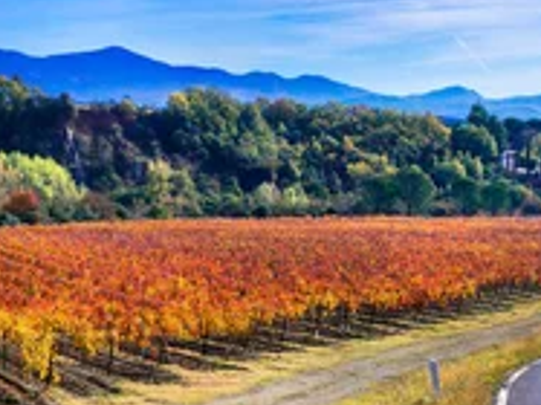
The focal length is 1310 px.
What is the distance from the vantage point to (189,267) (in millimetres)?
67265

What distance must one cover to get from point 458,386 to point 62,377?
12025mm

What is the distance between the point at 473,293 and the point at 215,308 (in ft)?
71.2

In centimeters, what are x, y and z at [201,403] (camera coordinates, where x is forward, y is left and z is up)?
(3289, 175, -506)

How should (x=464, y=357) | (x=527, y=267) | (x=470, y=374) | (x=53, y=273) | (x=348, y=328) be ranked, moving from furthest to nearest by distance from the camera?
1. (x=527, y=267)
2. (x=53, y=273)
3. (x=348, y=328)
4. (x=464, y=357)
5. (x=470, y=374)

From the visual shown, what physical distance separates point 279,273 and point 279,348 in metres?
18.6

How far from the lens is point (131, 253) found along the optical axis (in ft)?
250

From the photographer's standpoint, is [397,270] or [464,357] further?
[397,270]

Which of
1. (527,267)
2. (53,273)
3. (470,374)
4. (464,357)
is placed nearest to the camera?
(470,374)

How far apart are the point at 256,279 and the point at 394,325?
779 centimetres

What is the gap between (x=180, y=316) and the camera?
42.6 meters

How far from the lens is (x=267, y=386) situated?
36.6 m

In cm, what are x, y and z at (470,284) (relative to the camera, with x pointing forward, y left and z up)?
(6139, -908, -379)

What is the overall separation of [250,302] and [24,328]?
48.9 feet

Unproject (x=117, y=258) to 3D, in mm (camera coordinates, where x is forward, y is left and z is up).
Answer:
(70977, 8349, -3073)

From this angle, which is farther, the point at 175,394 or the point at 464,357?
the point at 464,357

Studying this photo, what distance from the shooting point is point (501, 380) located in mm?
30771

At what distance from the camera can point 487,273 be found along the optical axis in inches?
2694

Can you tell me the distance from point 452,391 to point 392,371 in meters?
11.6

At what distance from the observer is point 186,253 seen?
259 feet

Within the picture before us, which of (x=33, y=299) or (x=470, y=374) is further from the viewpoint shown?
(x=33, y=299)

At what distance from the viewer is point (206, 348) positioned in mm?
44602

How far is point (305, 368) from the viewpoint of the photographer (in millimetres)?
40948
